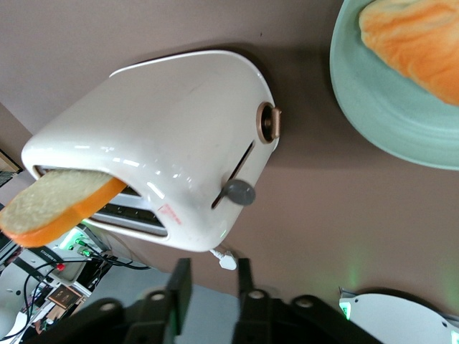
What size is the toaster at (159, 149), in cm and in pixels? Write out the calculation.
Real span: about 24.2 cm
Edges: (95, 226), (241, 55)
Span in the image = sqrt((241 - 95)^2 + (226 - 55)^2) = 225 px
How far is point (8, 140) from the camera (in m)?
0.704
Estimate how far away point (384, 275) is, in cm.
43.0
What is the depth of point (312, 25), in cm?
22.7
